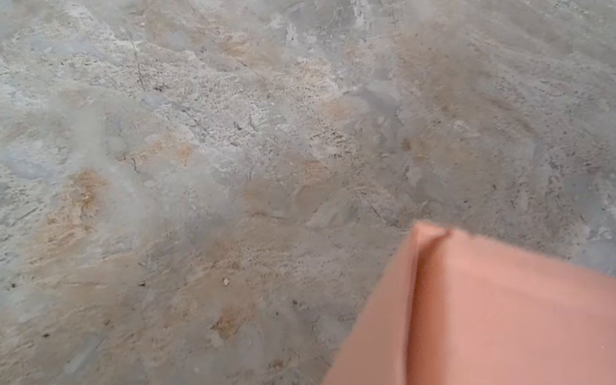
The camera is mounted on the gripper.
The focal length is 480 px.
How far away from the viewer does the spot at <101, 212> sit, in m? approx. 0.15 m
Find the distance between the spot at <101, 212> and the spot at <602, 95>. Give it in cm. approx. 22 cm
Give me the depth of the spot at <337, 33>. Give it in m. approx. 0.21 m
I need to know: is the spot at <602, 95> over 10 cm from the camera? yes
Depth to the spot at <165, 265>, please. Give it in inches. approx. 6 in
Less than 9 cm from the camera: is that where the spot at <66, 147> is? no
